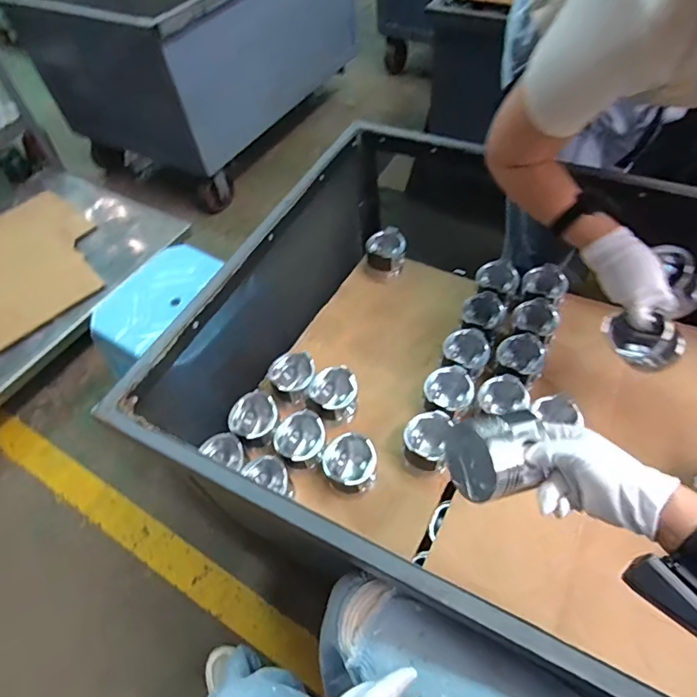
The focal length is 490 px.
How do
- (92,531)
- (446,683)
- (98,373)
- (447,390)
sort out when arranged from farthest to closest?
(98,373) > (92,531) > (447,390) > (446,683)

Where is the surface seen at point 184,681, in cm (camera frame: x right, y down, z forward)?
(-35.0, 70.9, 103.8)

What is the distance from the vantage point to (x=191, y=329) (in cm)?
71.8

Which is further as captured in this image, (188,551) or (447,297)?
(188,551)

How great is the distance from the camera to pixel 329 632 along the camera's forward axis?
62.6 centimetres

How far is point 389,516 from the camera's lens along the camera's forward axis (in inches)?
32.31

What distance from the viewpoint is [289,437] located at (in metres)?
0.822

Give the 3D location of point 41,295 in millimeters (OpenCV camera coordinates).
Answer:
(-920, -159, 1460)

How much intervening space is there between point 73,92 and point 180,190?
482 millimetres

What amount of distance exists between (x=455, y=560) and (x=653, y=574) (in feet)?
1.304

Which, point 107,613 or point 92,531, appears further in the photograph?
point 92,531

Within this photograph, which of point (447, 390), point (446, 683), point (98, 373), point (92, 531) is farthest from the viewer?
point (98, 373)

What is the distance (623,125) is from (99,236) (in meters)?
1.549

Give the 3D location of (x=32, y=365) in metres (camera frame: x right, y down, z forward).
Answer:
(-0.831, 0.044, 1.281)

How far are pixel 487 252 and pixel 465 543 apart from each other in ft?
3.686

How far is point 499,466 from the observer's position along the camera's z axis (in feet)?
1.521

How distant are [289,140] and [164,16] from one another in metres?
0.781

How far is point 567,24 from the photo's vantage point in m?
0.532

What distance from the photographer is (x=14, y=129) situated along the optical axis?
5.691 ft

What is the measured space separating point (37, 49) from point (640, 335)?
2008 mm

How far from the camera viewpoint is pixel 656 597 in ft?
1.318

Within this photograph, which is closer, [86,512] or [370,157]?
[370,157]

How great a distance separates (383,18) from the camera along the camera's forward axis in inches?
85.80
